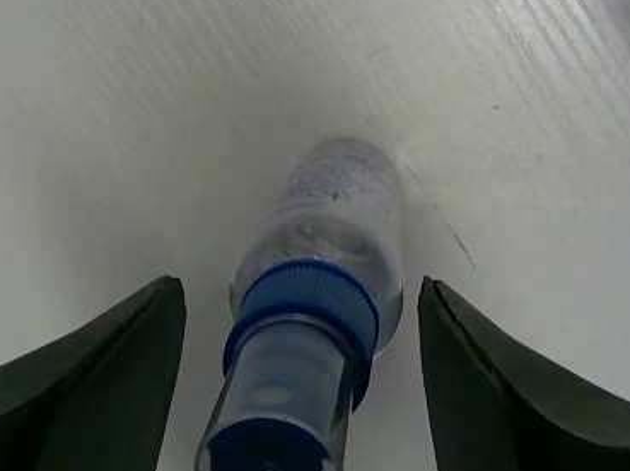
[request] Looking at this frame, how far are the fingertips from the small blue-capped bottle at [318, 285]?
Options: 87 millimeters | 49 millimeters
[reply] 49 millimeters
